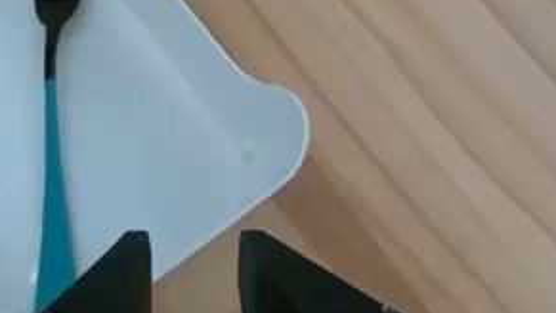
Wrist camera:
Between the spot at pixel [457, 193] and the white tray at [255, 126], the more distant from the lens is the spot at pixel [457, 193].
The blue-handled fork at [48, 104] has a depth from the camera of 27 cm.
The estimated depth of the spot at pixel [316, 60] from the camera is 31 cm.
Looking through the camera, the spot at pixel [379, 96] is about 31 cm away.
